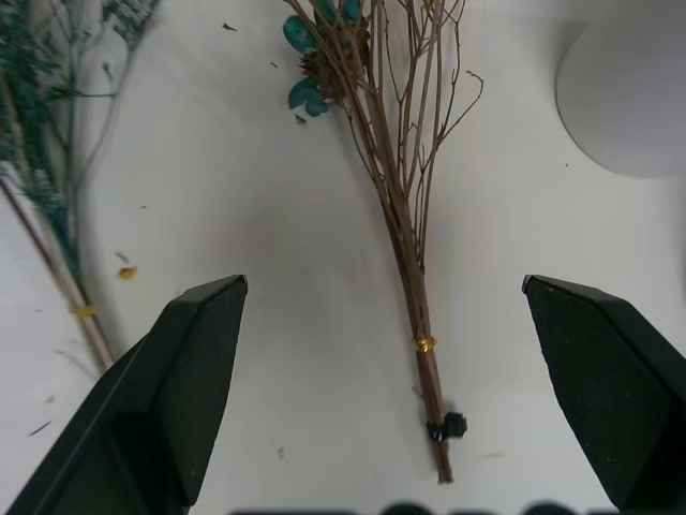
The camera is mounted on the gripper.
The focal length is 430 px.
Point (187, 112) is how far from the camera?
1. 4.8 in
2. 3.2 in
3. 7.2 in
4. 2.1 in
3
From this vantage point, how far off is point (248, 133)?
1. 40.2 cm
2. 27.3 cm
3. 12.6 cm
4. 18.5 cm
4
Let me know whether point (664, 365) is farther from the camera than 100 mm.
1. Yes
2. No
2
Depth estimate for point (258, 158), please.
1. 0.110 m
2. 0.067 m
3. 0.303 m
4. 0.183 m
4
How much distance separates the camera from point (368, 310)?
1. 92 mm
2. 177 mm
2
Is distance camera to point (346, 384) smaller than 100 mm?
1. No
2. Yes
1
